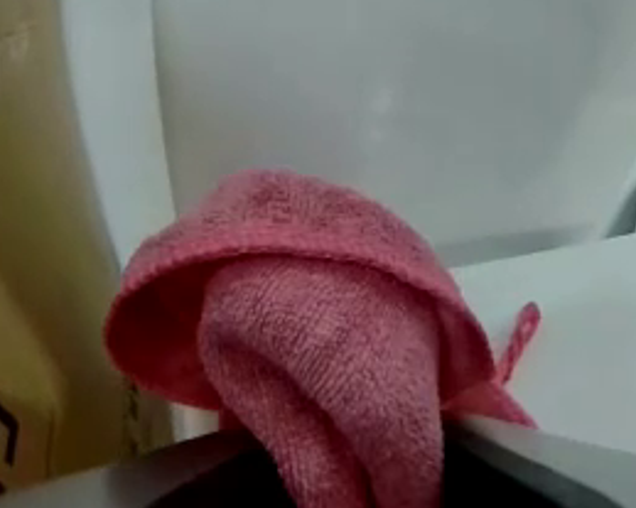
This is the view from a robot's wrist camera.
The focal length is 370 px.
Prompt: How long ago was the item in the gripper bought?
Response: The photo can't show when it was bought, so I can't tell.

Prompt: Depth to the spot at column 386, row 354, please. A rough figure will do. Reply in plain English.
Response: The camera is 81 mm from the spot at column 386, row 354.

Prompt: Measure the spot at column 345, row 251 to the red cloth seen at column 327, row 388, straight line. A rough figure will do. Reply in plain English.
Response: 31 mm or so.

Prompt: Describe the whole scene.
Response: A pinkish-red terry cloth with a small hanging loop is bunched up at the gripper, with dark gripper parts showing at the bottom edge. Behind it are smooth white or pale grey surfaces, and a yellowish-tan surface runs down the left side.

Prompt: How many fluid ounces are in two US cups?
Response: Two US cups hold 16 US fluid ounces.

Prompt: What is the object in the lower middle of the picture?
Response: A pinkish-red terry cloth

